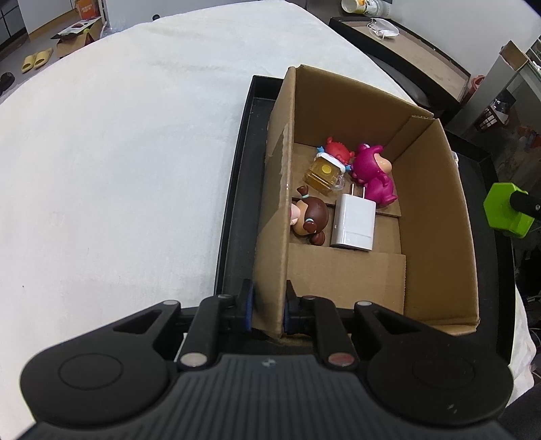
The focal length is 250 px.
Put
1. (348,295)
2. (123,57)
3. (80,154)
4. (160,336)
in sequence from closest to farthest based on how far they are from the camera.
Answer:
(160,336), (348,295), (80,154), (123,57)

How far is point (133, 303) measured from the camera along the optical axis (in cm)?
18.9

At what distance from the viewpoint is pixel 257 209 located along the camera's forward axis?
9.22 inches

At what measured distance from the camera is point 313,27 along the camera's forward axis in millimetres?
393

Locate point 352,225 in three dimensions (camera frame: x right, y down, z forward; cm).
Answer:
(7.3, 0.0, 21.1)

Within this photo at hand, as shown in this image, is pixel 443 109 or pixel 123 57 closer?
pixel 123 57

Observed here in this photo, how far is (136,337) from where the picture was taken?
0.210 feet

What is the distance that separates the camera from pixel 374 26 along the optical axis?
0.512 metres

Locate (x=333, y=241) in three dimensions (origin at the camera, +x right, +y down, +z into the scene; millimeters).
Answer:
(57, 13, 213)

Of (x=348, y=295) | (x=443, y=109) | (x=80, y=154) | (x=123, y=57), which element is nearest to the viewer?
(x=348, y=295)

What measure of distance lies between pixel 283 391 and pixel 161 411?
0.091 feet

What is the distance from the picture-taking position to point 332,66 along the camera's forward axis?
344 mm

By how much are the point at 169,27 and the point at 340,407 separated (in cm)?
54.9

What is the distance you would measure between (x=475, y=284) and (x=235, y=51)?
42.1 cm

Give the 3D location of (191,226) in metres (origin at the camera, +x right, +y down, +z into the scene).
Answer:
(-0.069, 0.001, 0.221)

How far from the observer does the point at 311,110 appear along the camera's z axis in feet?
0.686

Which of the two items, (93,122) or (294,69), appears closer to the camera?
(294,69)

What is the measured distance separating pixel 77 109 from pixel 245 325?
1.198 ft

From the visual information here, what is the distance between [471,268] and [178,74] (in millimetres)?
397

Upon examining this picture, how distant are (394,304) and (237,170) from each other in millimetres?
198

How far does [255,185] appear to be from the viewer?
0.797 ft

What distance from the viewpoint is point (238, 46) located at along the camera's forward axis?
13.10 inches

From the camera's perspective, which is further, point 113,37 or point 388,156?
point 113,37
